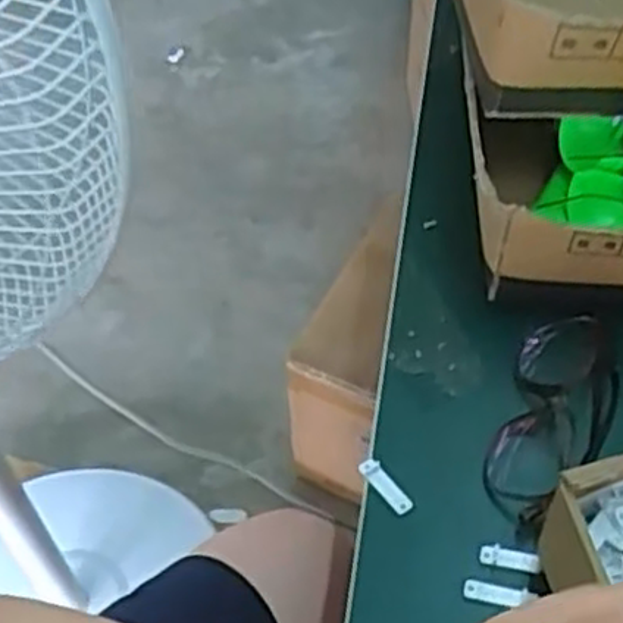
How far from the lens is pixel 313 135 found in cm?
175.2

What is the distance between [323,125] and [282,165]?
0.336ft

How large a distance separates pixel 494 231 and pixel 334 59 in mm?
1379

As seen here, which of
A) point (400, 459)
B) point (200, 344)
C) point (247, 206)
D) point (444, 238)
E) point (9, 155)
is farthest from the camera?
point (247, 206)

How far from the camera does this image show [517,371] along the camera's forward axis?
0.543 m

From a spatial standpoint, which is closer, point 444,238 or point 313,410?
point 444,238

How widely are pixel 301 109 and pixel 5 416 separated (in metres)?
0.781

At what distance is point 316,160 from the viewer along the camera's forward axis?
171.5 centimetres

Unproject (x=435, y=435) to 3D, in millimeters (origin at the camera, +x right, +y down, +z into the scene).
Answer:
(69, 69, 527)

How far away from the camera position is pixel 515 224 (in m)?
0.519

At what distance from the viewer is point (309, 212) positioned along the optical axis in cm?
163.4

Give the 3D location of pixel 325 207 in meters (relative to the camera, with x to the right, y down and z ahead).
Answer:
(0.025, -0.171, 1.623)

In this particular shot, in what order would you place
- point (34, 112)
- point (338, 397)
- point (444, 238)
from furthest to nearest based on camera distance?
point (338, 397), point (444, 238), point (34, 112)

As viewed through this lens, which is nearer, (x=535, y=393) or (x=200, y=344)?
(x=535, y=393)

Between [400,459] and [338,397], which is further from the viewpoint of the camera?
[338,397]

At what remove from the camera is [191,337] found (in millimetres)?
1517

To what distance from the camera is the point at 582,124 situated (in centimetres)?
57.7

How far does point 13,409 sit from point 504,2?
107.6cm

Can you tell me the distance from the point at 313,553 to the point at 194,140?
1.286 m

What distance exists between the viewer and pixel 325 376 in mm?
1132

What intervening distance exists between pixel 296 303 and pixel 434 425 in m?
0.979

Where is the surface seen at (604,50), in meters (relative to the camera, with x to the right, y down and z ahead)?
(0.160, -0.142, 0.523)

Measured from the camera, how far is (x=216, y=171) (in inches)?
71.13
